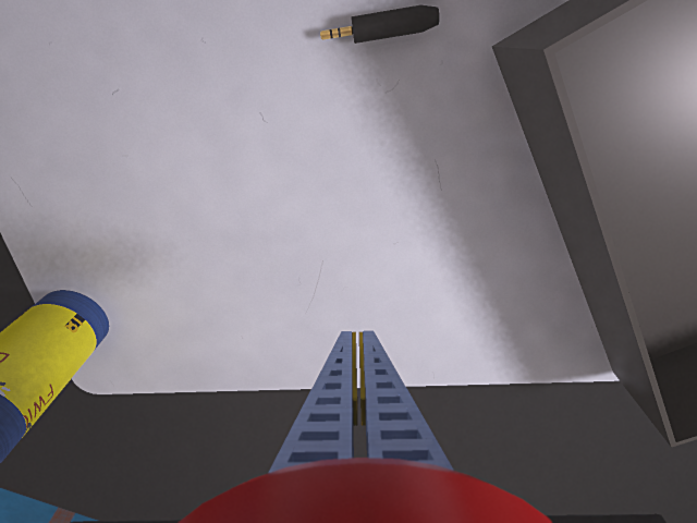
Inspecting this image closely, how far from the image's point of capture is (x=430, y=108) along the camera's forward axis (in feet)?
0.647

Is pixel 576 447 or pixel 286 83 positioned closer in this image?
pixel 286 83

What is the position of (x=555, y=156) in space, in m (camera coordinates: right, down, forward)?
(0.087, -0.044, 0.173)

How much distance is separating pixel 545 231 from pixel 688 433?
132 mm

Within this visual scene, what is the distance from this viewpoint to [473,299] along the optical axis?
0.248 metres

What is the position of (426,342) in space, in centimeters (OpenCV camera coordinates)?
(5.0, 5.2, 26.5)

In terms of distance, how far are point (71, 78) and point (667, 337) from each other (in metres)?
0.358

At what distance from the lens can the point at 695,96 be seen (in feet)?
0.626

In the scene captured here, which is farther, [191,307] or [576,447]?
[576,447]

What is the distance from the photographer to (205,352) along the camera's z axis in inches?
10.64

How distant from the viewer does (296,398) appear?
0.953 feet

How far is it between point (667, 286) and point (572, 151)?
143 mm

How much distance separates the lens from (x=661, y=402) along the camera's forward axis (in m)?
0.209

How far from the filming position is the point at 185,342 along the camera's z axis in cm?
26.6

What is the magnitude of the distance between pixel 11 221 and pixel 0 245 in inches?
0.78

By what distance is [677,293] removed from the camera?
0.242 metres

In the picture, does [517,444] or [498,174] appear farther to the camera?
[517,444]
